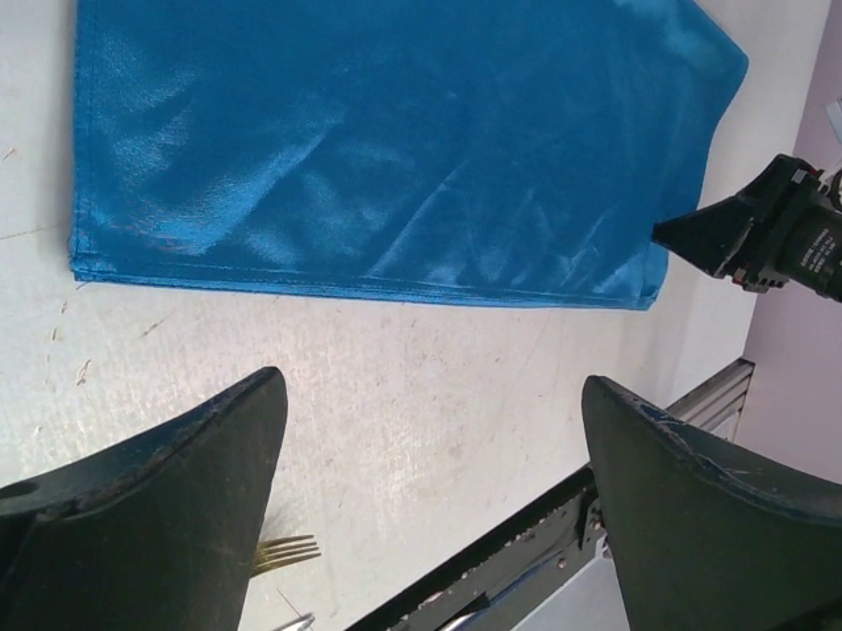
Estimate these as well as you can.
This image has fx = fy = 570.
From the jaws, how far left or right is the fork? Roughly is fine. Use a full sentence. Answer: Laterally, the fork lies away from the gripper tips by 88 mm to the left.
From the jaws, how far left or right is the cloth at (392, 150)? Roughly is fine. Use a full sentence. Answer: Laterally, the cloth lies away from the gripper tips by 20 mm to the left.
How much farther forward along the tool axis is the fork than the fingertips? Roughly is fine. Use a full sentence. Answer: Depth-wise, along the approach, the fork lies in front of the fingers by 20 mm.
